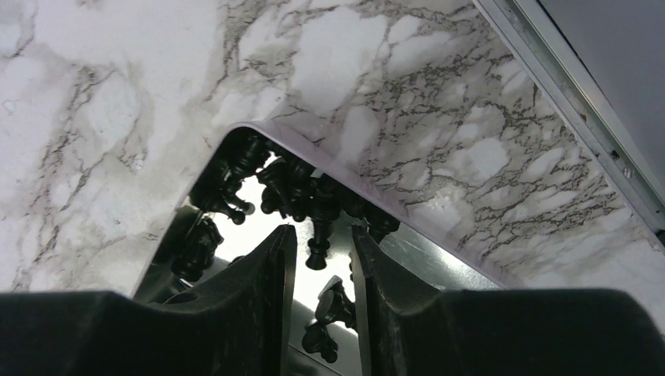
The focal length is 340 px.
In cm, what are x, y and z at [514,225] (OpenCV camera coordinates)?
(10.2, 2.0, 19.2)

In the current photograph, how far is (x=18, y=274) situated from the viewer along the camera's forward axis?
0.694 ft

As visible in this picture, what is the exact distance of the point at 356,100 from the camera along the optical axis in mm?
181

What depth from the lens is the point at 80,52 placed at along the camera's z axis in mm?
181

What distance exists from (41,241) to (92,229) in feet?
0.114

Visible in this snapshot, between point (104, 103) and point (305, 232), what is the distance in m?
0.133

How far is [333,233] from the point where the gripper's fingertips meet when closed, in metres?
0.051

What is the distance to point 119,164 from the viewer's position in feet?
0.635

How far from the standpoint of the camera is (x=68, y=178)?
0.197 meters

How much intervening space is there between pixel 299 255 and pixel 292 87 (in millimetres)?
96

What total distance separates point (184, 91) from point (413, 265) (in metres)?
0.160

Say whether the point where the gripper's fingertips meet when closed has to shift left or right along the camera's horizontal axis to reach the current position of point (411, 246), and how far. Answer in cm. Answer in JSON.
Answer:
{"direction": "right", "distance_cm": 4.9}

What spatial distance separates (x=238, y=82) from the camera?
181mm

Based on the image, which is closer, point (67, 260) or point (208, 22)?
point (208, 22)

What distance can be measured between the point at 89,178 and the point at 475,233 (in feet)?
0.739

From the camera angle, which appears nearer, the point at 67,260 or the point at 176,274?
the point at 176,274

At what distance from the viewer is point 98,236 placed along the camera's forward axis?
0.669 feet

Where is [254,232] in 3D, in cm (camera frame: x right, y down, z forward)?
(-4.7, 2.5, 19.9)

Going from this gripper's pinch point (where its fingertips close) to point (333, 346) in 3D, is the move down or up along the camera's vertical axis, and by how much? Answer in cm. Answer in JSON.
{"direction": "down", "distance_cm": 7.8}

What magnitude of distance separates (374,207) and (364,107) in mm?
54

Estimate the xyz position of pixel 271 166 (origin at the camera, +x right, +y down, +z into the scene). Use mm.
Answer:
(-32, -12, 174)

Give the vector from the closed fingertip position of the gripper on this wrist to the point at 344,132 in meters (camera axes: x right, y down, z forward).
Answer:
(0.011, -0.050, 0.035)

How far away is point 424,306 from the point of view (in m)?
0.041

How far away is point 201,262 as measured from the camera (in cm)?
19.2

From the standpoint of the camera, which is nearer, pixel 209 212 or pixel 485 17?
pixel 485 17
